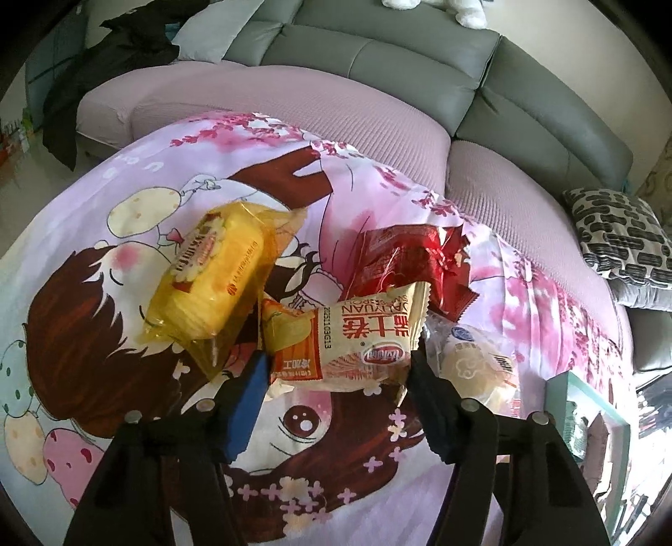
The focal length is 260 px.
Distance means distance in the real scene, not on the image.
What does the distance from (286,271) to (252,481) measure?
0.135 m

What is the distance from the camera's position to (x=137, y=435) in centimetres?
5.1

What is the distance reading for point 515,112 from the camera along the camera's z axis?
55.6 cm

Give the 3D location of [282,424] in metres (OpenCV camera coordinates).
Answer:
(-0.029, 0.074, 0.126)

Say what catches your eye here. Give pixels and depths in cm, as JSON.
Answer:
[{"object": "pink cartoon-print cloth", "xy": [139, 303], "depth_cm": 13.2}, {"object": "cartoon cloth", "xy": [125, 177], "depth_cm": 17.7}]

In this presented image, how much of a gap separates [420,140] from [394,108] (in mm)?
173

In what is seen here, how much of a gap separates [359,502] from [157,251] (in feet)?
0.682

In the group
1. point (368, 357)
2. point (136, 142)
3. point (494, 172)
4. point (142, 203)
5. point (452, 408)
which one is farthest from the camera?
point (494, 172)

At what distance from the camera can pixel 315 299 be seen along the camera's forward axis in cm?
17.3

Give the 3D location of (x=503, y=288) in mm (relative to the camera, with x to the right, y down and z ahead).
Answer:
(181, -1, 234)

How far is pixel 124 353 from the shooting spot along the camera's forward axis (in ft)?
0.377

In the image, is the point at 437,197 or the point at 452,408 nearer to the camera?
the point at 452,408

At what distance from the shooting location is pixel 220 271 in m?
0.119

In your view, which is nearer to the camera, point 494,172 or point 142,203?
point 142,203

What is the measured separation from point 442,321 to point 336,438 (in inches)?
3.67

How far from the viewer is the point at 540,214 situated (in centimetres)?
41.2

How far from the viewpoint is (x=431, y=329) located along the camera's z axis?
0.145m

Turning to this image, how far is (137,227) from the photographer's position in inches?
6.03
